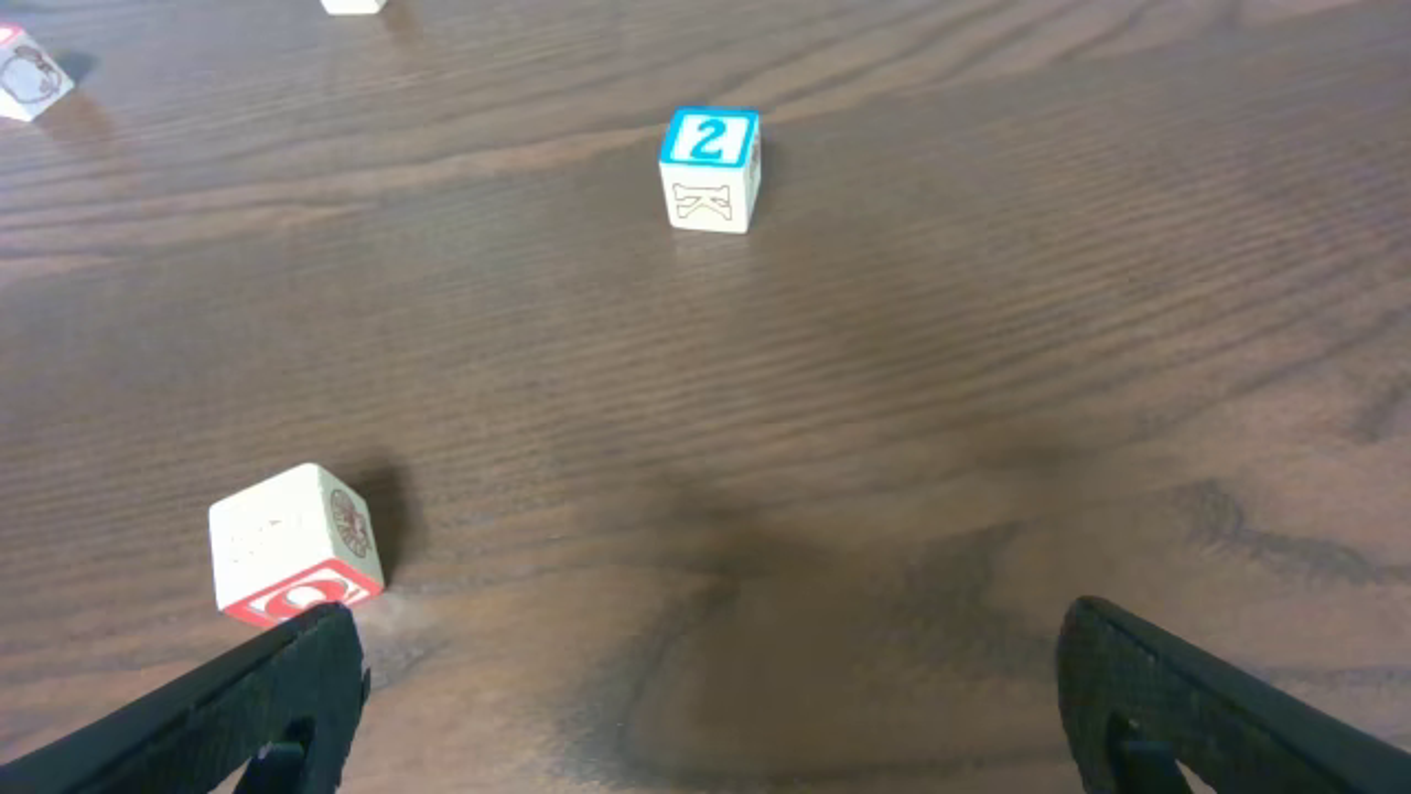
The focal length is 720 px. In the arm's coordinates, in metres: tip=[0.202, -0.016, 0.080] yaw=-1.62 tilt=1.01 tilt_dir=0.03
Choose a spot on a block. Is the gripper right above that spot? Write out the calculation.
Block: pixel (292, 528)
Where the gripper would land: (743, 746)
Offset right in the image ≈ -0.112 m
Offset up in the image ≈ 0.047 m
Image right, in the arm's axes = (cos(yaw), sin(yaw)) = (cos(-1.62), sin(-1.62)) = (-0.049, -0.999)
Image up, in the arm's axes = (-sin(yaw), cos(yaw)) = (0.999, -0.049)
Move = offset right * image right + offset up * image up = -0.112 * (-0.049, -0.999) + 0.047 * (0.999, -0.049) = (0.052, 0.110) m
New position = tip + move = (0.202, -0.016) + (0.052, 0.110) = (0.254, 0.094) m
Length of the move = sqrt(0.052^2 + 0.110^2) = 0.122 m
Lined up (within 0.02 m)? 0.122 >= 0.02, so no
